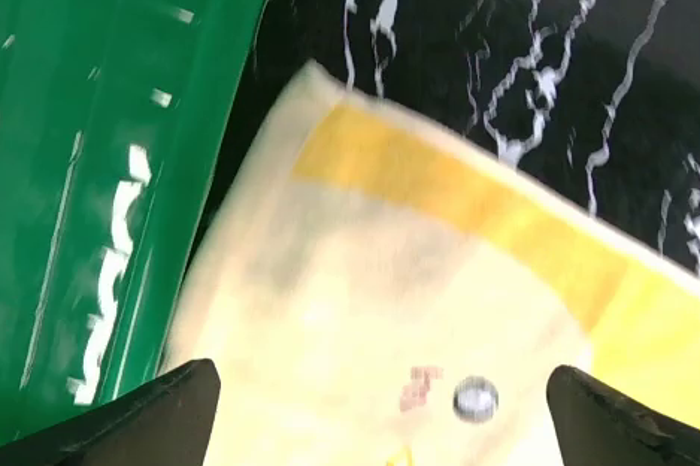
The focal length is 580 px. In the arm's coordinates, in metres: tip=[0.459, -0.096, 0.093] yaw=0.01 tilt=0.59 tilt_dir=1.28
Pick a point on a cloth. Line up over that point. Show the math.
Cloth: pixel (403, 296)
Where the gripper would land: (343, 288)
Offset right in the image ≈ 0.024 m
Offset up in the image ≈ -0.005 m
Image right, in the arm's axes = (cos(yaw), sin(yaw)) = (cos(0.01), sin(0.01)) = (1.000, 0.010)
Image up, in the arm's axes = (-sin(yaw), cos(yaw)) = (-0.010, 1.000)
Move = offset right × image right + offset up × image up = 0.024 × (1.000, 0.010) + (-0.005) × (-0.010, 1.000) = (0.024, -0.005) m
Target = tip + move = (0.459, -0.096) + (0.024, -0.005) = (0.483, -0.101) m
Length of the move = √(0.024² + (-0.005)²) = 0.025 m
Lined up before moving (within 0.02 m)? 0.025 ≥ 0.02, so no
